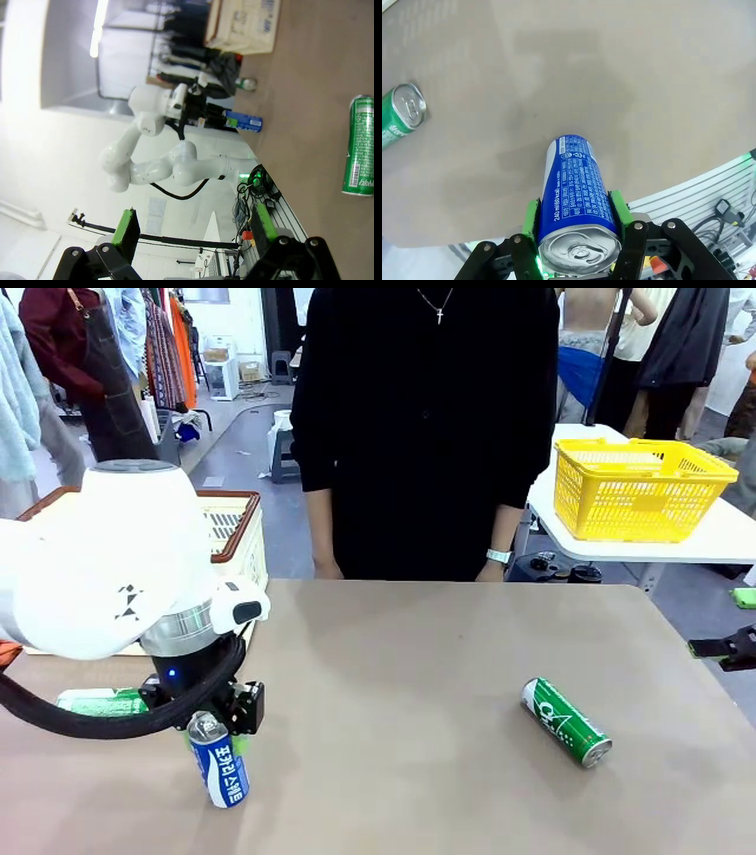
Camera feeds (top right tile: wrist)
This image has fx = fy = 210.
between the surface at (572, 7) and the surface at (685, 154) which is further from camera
The surface at (685, 154)
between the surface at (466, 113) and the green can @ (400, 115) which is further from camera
The surface at (466, 113)
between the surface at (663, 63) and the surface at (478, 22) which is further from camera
The surface at (663, 63)
